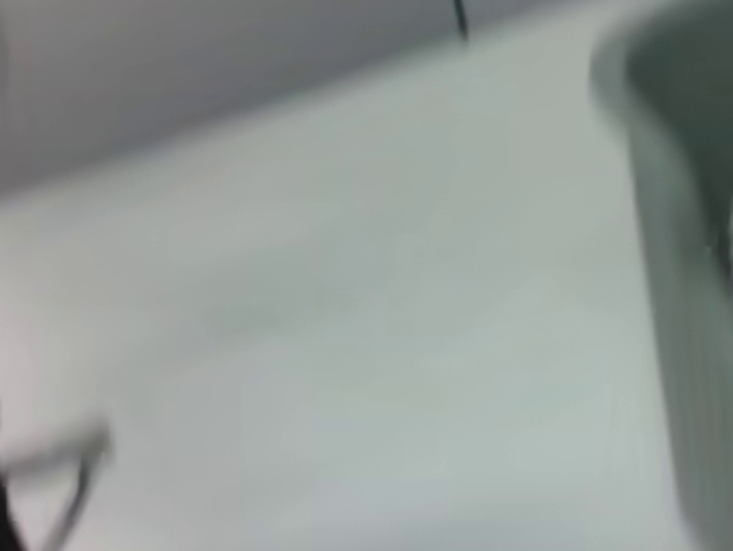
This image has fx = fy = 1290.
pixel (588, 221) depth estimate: 602 mm.
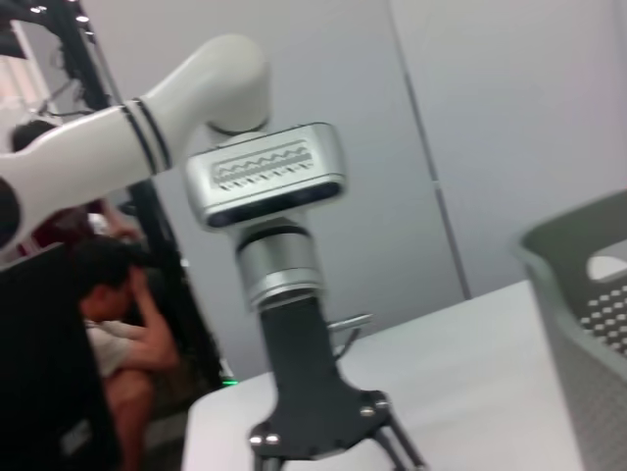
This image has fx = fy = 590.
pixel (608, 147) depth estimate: 861 mm.
